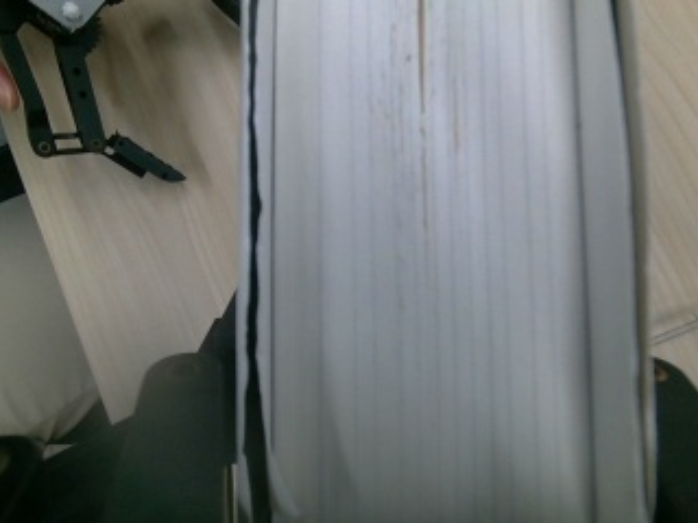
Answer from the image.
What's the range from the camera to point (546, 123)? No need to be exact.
0.06 m
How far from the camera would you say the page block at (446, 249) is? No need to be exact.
0.06 m
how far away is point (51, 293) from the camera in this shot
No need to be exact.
0.36 m
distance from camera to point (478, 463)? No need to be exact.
0.06 m
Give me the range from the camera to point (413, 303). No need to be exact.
0.06 m
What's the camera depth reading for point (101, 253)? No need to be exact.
0.27 m
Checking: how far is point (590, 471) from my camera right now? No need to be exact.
0.06 m
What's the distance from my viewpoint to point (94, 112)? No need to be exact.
0.23 m
